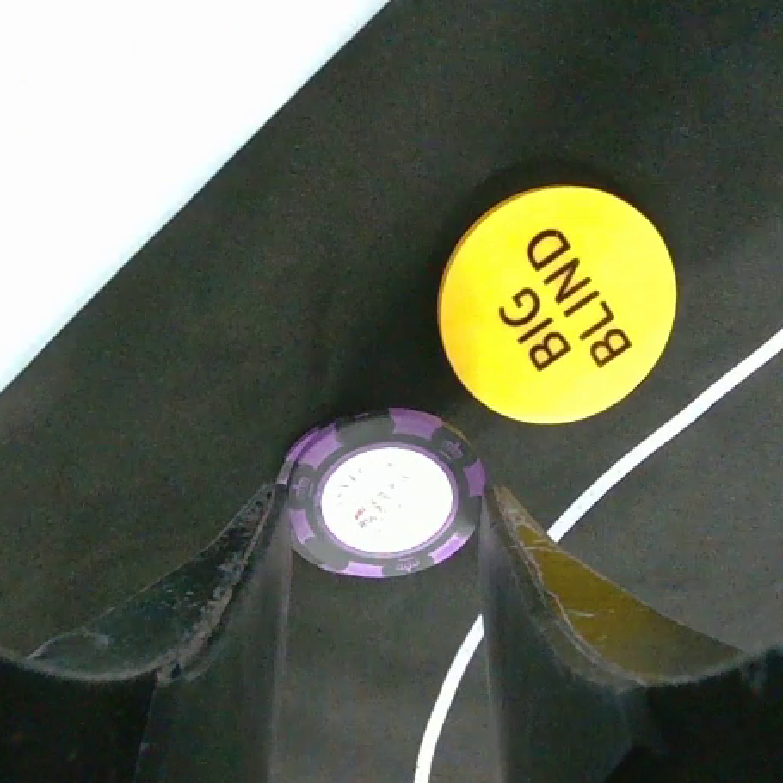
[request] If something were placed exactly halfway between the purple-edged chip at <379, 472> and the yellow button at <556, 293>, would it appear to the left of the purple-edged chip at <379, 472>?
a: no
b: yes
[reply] a
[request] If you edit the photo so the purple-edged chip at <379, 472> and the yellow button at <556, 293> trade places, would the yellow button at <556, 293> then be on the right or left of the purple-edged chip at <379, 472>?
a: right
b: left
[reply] b
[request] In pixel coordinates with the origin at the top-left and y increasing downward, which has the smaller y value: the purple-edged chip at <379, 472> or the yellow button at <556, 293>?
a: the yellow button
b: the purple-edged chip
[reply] a
